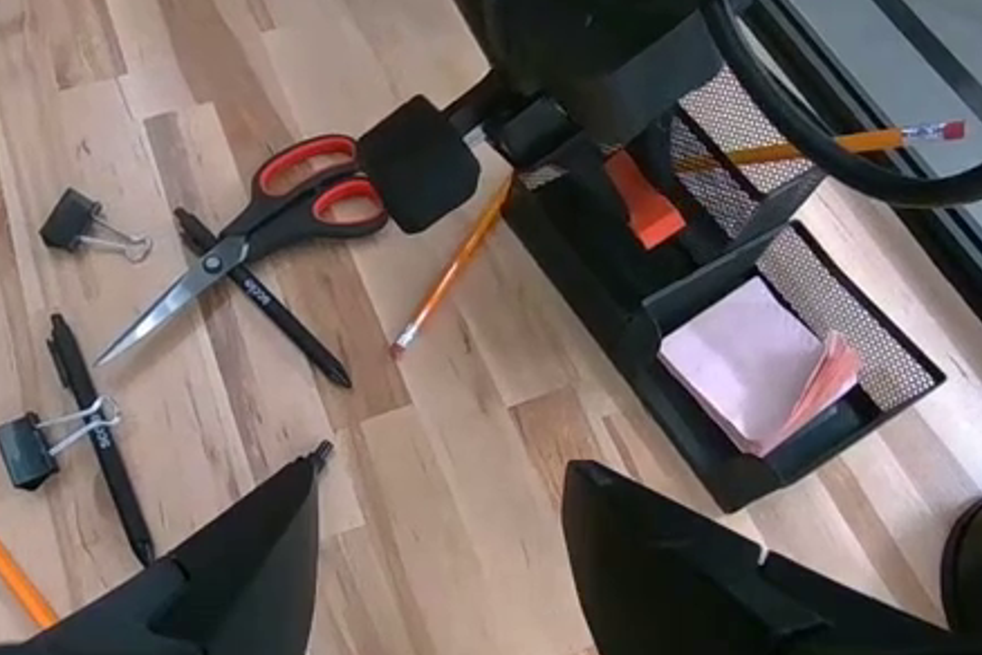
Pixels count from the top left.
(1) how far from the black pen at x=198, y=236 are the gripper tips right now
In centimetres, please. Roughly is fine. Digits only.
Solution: 32
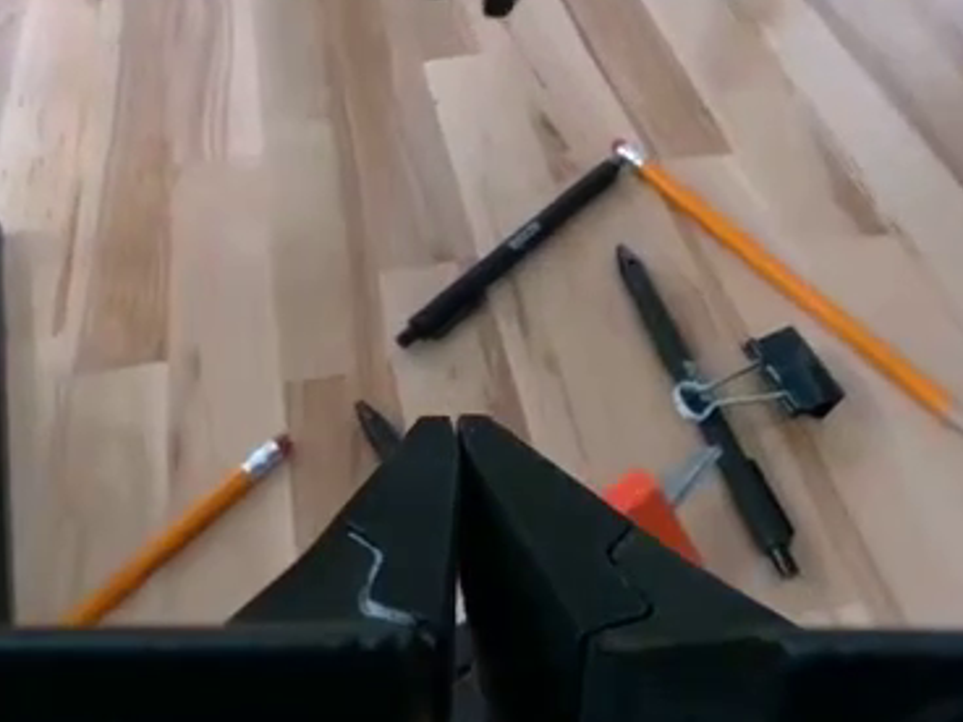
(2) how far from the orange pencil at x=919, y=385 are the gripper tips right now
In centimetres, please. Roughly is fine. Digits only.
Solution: 27
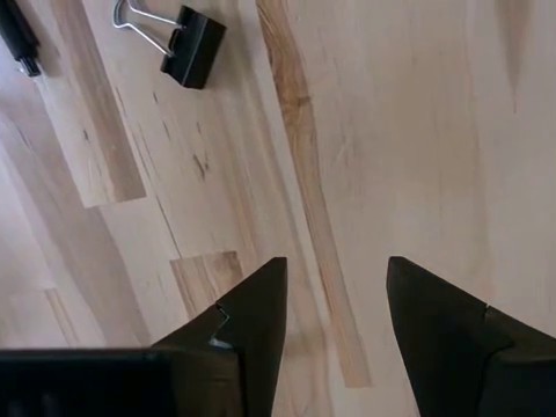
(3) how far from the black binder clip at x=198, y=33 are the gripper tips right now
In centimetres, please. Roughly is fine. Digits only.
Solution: 13
